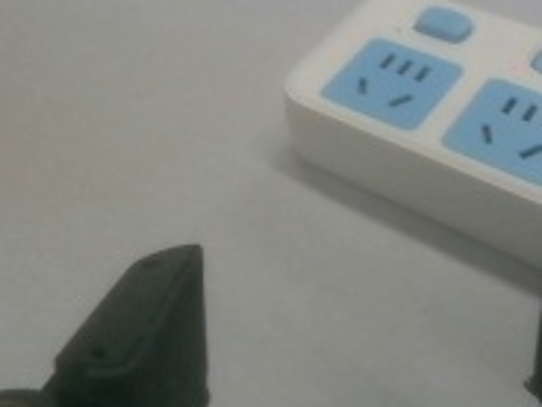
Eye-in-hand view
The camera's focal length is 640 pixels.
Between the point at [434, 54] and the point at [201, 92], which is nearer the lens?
the point at [434, 54]
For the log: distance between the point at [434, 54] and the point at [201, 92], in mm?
92 millimeters
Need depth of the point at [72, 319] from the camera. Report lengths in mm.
196 millimeters
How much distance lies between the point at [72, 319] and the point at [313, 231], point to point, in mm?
78 millimeters
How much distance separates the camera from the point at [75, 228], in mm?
219 millimeters
